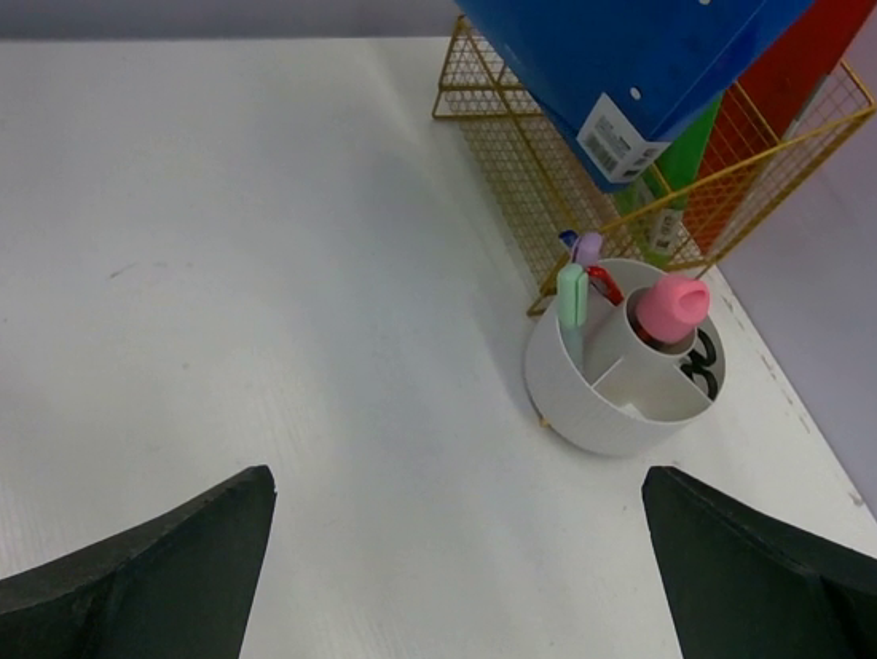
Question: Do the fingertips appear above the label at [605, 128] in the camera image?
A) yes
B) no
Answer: B

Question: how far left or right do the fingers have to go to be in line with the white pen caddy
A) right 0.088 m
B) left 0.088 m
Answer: A

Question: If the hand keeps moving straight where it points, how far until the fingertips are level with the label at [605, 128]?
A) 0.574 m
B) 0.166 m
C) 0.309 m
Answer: C

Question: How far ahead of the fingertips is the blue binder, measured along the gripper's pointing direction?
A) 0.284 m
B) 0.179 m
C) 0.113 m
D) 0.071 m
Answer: A

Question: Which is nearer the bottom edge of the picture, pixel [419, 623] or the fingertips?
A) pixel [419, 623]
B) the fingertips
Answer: A

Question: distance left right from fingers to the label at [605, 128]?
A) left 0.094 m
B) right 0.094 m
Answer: B

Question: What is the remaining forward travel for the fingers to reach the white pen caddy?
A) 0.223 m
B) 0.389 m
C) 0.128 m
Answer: A

